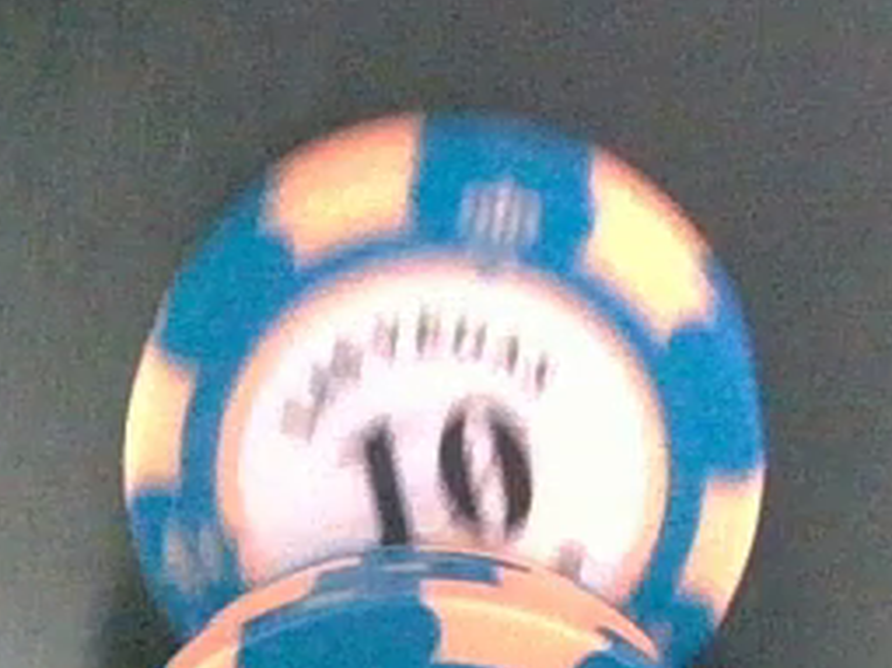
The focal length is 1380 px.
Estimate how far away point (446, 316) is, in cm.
8.2
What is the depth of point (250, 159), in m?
0.087
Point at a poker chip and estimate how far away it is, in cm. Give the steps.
Position in the image: (456, 330)
Edges: (141, 363), (759, 398)
Size in pixels = sqrt((759 - 141)^2 + (398 - 363)^2) = 619 px
Real size ≈ 3.8 cm
Distance = focal length * real size / size in pixels = 1380 * 3.8 / 619 = 8.5 cm
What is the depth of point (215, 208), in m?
0.088
